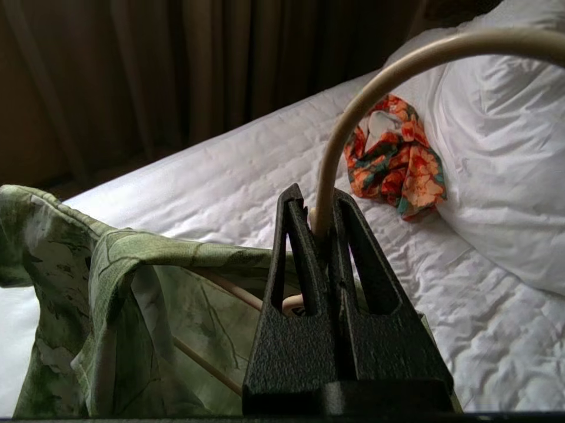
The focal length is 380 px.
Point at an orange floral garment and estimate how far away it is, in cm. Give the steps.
Pixel: (396, 175)
Endpoints: (350, 181), (428, 143)
Size in pixels = sqrt((428 - 350)^2 + (181 - 143)^2) = 87 px
True size: about 23.1 cm
Distance = focal length * true size / size in pixels = 380 * 23.1 / 87 = 100.9 cm
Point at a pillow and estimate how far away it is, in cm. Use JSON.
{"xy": [553, 166], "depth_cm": 79.9}
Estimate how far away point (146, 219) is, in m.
0.882
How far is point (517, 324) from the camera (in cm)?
82.1
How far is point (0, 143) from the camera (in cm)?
156.9
